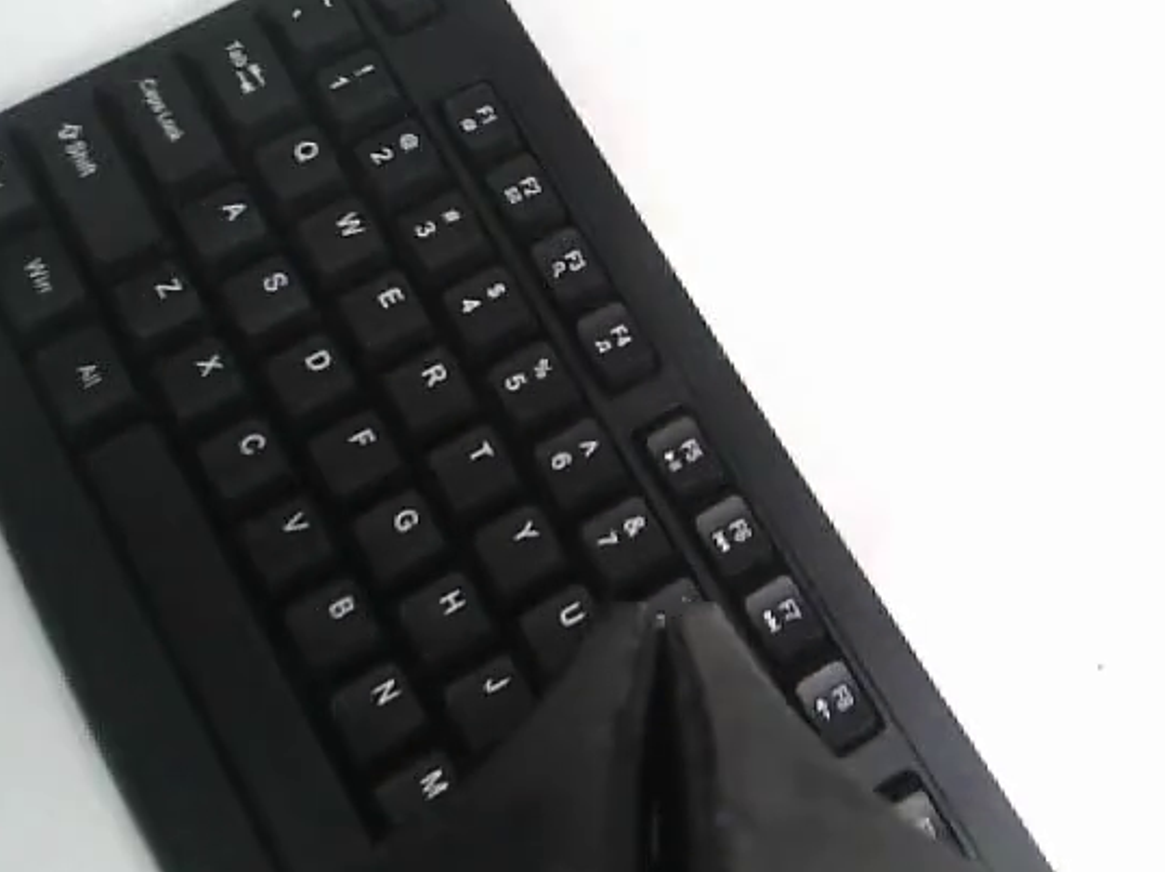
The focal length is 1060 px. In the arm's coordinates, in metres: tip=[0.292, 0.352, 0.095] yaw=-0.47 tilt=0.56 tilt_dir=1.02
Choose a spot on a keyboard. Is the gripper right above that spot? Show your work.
Keyboard: pixel (347, 394)
Going straight down, the gripper lands at: (615, 699)
Gap right in the picture ~ -0.056 m
Gap up in the picture ~ 0.060 m
Picture right, in the arm's axes = (cos(yaw), sin(yaw)) = (cos(-0.47), sin(-0.47)) = (0.892, -0.453)
Picture up, in the arm's axes = (-sin(yaw), cos(yaw)) = (0.453, 0.892)
Move = gap right * picture right + gap up * picture up = -0.056 * (0.892, -0.453) + 0.060 * (0.453, 0.892) = (-0.023, 0.079) m
New position = tip + move = (0.292, 0.352) + (-0.023, 0.079) = (0.269, 0.431) m
Length of the move = sqrt((-0.023)**2 + 0.079**2) = 0.082 m
Lined up (within 0.02 m)? 0.082 >= 0.02, so no
